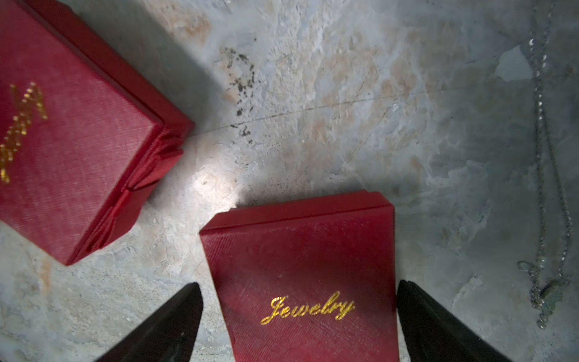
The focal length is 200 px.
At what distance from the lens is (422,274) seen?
0.413 ft

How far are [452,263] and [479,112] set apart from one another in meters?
0.082

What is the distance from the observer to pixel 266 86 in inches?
4.11

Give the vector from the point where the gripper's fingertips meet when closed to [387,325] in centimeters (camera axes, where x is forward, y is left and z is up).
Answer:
(0.1, -4.3, -1.4)

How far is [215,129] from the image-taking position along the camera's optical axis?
0.363 ft

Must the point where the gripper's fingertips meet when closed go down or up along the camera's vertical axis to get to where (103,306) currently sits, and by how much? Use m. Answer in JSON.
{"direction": "down", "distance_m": 0.033}

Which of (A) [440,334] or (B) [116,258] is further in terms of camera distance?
(B) [116,258]

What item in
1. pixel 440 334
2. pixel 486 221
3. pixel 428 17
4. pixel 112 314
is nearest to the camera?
pixel 440 334

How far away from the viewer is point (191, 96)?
10.7 cm

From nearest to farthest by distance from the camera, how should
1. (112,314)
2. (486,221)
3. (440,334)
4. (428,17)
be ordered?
(440,334), (428,17), (486,221), (112,314)

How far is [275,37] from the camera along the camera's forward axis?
0.326 ft

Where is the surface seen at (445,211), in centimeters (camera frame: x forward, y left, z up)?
(11.6, -8.6, -1.7)

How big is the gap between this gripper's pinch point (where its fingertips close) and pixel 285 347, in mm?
28

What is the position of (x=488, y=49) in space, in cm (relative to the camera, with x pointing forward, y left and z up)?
(9.7, -9.2, 5.8)

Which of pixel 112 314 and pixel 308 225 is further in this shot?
pixel 112 314

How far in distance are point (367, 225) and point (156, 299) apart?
0.148 metres

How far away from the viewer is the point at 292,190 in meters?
0.117

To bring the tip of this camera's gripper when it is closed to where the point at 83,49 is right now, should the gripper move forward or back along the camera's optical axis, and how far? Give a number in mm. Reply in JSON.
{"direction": "back", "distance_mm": 18}

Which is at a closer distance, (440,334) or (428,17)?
(440,334)

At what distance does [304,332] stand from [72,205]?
116 mm

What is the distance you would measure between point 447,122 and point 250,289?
0.407 ft

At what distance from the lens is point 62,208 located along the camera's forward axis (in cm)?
8.7

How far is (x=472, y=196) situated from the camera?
113mm

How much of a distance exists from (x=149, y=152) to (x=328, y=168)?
8.4 centimetres

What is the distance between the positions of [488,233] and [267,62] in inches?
5.99

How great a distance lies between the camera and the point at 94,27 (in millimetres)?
101

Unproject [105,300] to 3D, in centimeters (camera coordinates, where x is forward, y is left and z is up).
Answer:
(14.1, 13.2, -7.9)
